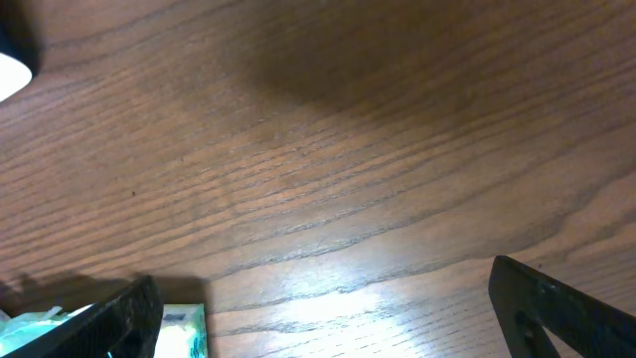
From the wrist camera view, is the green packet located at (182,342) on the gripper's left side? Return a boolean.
True

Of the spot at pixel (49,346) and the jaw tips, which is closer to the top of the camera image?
The jaw tips

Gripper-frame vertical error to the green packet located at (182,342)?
8.4 centimeters down

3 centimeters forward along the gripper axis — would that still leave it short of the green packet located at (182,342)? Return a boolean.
True

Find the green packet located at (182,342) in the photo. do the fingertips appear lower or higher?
Higher

